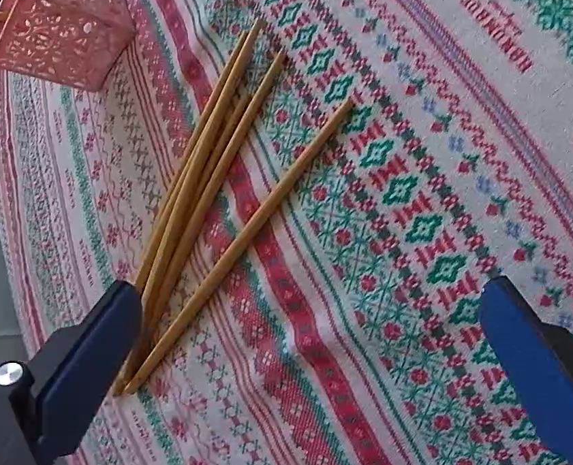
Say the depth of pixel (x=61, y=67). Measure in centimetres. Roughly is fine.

The depth is 27 cm.

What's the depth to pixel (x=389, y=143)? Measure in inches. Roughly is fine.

Roughly 6 in from the viewpoint.

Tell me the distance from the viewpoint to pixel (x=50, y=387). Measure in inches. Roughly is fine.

The depth is 3 in.

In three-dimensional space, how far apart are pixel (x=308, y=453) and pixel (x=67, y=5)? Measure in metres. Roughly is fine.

Looks like 0.31 m.

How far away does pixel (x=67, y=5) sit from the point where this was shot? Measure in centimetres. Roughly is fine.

23 cm from the camera.

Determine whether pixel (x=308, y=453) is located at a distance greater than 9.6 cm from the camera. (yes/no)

yes

